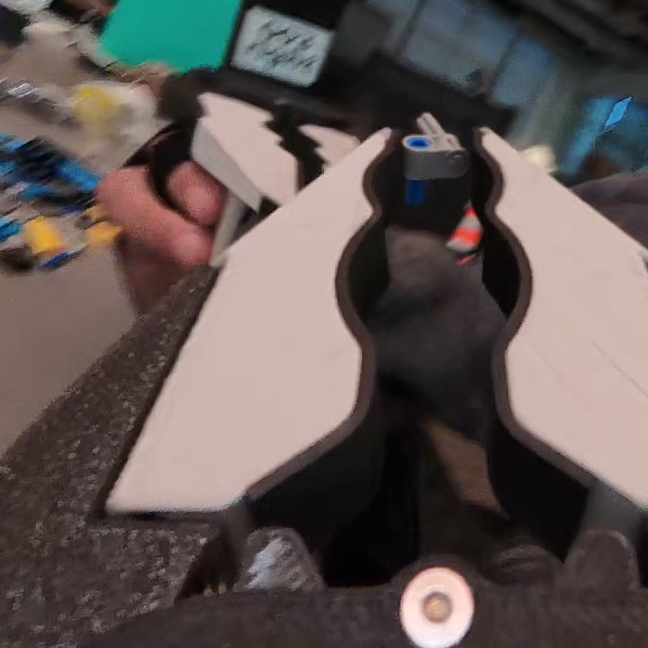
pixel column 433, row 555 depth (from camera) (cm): 28.9
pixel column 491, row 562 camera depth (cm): 30.4
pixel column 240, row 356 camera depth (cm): 8.5
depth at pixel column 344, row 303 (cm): 9.0
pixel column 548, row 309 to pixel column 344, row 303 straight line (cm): 2.8
